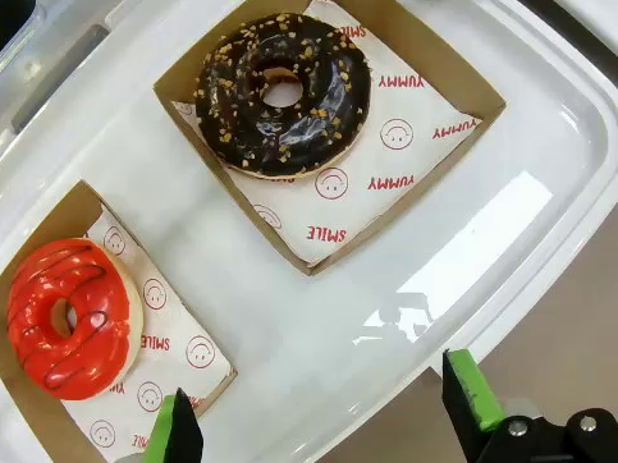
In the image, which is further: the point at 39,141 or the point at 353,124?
the point at 39,141

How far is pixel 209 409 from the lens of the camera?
0.241m

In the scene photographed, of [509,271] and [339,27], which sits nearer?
[509,271]

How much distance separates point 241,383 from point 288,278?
63 mm

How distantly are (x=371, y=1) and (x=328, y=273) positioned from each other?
0.154m

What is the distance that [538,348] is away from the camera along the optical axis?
0.748ft

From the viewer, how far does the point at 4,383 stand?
0.234 metres

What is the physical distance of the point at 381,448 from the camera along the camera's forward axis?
23.3cm

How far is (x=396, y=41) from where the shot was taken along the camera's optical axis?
24.6 cm

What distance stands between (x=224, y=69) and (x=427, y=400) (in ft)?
0.676

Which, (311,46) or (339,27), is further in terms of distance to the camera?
(339,27)

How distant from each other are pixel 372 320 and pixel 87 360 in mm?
154

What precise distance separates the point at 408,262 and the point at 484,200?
0.173 feet

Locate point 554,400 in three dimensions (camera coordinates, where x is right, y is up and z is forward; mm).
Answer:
(139, -94, 223)

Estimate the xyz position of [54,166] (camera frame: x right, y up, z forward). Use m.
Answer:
(-0.170, 0.044, 0.276)

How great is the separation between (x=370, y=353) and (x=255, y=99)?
144 mm

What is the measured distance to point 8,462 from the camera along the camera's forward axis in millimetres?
246

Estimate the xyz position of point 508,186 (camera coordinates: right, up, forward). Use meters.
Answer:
(0.107, 0.024, 0.233)

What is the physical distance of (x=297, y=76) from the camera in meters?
0.235

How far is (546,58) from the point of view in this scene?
0.220m

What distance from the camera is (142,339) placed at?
250 millimetres
